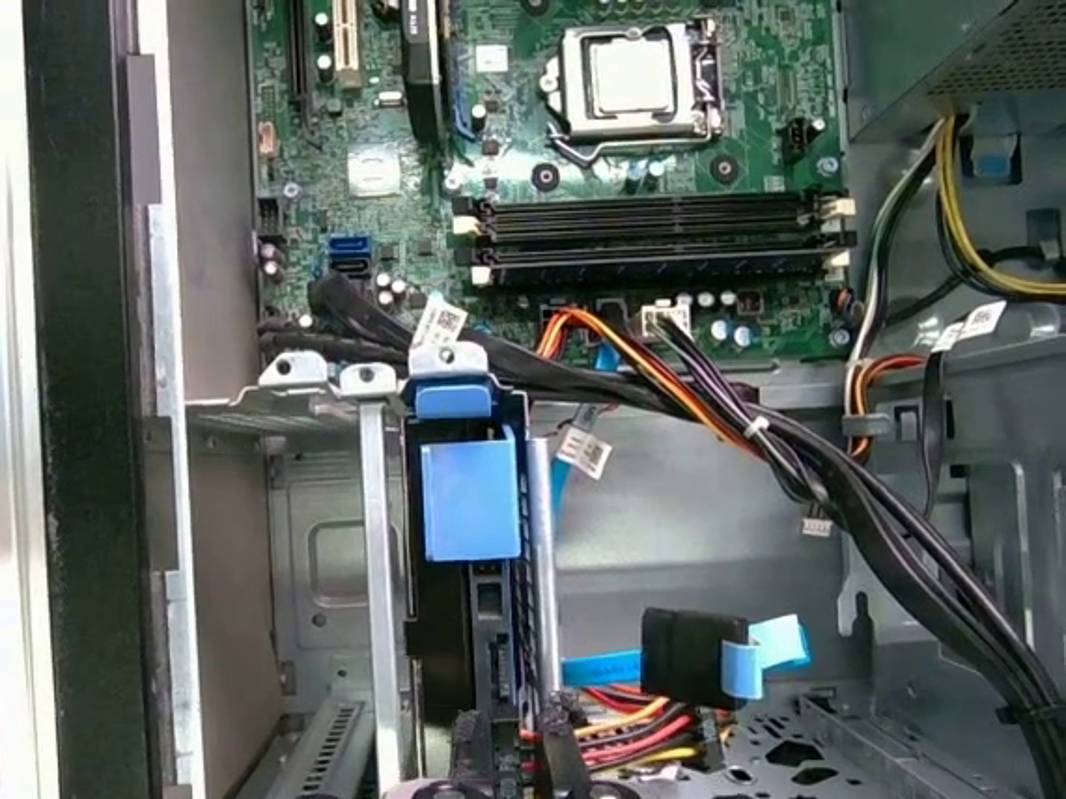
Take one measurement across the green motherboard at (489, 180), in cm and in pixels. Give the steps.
Real size ≈ 24.4 cm
Opposite edges: (256, 180), (841, 180)
Apparent size = 841 − 256 = 585 px
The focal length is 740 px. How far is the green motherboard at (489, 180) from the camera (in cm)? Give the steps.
Depth = focal length × real size / apparent size = 740 × 24.4 / 585 = 30.9 cm
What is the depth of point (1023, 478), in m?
0.22
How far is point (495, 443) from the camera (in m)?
0.17
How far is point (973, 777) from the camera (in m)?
0.24
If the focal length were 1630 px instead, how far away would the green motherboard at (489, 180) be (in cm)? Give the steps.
Depth = focal length × real size / apparent size = 1630 × 24.4 / 585 = 68.0 cm
